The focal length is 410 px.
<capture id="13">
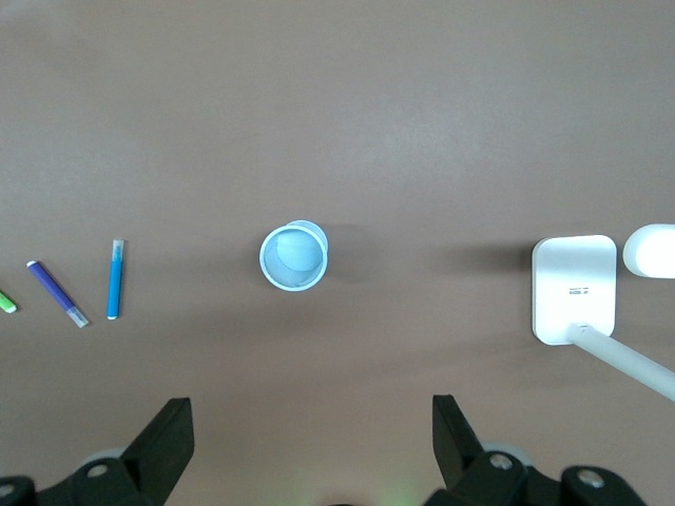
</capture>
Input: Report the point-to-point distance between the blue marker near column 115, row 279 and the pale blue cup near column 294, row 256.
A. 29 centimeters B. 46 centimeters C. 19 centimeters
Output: A
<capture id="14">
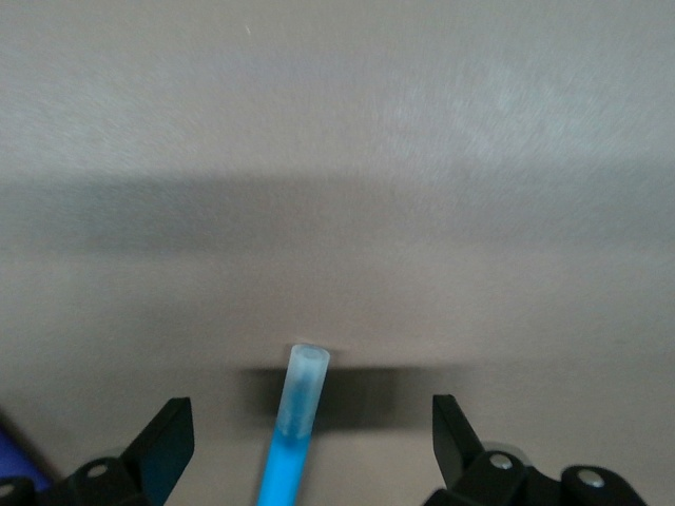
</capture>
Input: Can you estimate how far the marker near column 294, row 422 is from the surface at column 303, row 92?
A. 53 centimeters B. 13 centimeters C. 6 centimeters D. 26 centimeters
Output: B
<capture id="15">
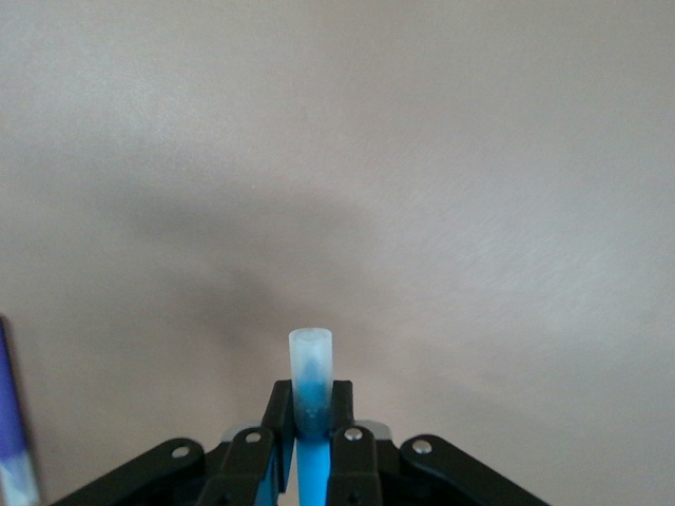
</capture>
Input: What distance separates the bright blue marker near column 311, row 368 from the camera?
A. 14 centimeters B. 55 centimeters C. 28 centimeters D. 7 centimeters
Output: A
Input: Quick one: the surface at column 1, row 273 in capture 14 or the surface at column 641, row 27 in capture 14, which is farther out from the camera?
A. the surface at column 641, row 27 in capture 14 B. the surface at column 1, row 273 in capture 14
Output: B
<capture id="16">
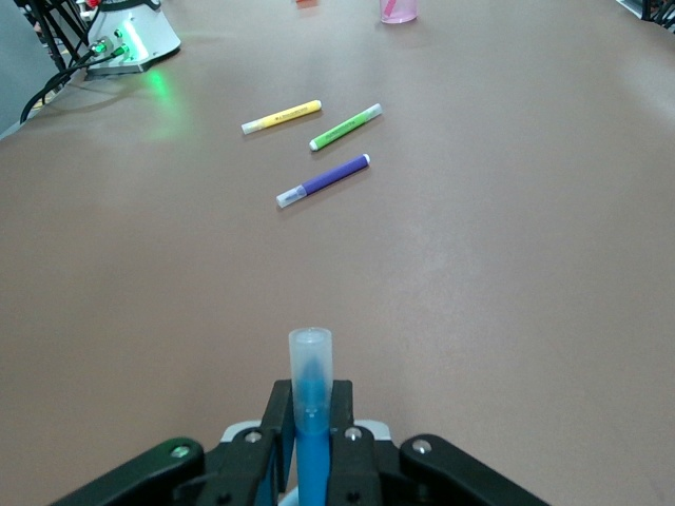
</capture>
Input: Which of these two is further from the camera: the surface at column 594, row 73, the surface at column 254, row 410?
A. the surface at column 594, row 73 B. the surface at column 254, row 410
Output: A
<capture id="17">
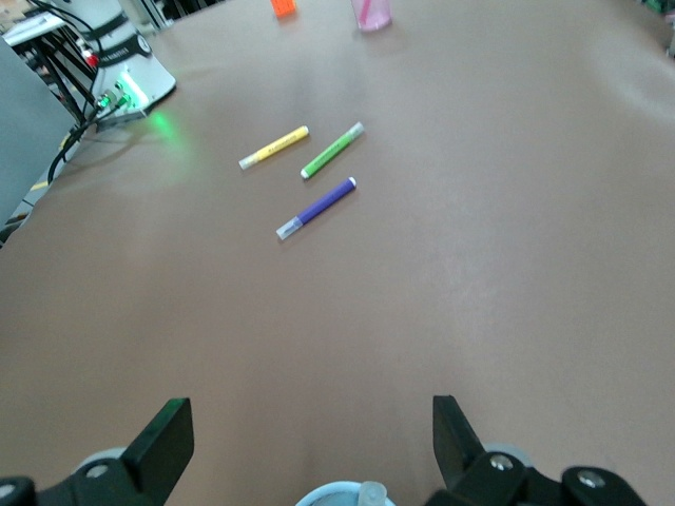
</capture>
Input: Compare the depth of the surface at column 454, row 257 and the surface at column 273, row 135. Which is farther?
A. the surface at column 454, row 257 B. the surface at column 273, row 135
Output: B
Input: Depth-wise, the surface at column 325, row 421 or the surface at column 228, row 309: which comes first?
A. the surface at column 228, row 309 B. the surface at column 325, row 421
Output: B
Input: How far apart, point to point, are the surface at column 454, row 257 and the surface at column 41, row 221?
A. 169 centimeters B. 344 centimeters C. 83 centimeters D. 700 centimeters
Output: C
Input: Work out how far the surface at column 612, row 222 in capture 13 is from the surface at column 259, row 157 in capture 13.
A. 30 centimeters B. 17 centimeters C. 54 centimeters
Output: C
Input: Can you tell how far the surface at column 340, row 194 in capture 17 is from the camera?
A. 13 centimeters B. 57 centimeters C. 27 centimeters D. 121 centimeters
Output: B
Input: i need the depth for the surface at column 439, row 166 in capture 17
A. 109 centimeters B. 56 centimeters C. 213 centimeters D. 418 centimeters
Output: B
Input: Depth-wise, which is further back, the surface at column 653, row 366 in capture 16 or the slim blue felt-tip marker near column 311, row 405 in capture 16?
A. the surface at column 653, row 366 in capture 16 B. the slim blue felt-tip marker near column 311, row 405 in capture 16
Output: A
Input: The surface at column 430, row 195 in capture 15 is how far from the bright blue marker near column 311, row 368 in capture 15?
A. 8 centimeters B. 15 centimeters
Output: B
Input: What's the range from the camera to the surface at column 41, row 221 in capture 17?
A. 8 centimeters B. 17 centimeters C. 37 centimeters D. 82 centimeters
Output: D
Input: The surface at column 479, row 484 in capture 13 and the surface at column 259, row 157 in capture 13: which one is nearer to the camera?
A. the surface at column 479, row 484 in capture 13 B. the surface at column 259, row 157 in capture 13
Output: A
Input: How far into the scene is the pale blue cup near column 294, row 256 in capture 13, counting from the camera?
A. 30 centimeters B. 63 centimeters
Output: B
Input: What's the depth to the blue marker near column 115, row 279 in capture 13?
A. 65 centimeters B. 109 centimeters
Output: A
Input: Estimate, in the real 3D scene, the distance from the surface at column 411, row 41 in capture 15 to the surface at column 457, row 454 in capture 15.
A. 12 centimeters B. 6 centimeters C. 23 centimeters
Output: C
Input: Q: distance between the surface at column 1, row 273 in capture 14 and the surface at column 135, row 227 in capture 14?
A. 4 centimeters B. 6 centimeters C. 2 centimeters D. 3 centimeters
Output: B
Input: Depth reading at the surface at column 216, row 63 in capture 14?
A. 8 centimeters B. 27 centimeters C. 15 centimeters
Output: C
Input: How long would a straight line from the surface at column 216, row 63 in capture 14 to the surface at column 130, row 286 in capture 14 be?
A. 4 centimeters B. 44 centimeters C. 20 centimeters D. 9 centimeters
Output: D
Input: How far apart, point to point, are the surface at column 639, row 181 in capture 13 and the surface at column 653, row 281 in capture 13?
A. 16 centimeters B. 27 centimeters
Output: A
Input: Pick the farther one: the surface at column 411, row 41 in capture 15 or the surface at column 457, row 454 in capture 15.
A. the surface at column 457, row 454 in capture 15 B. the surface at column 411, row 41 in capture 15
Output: B
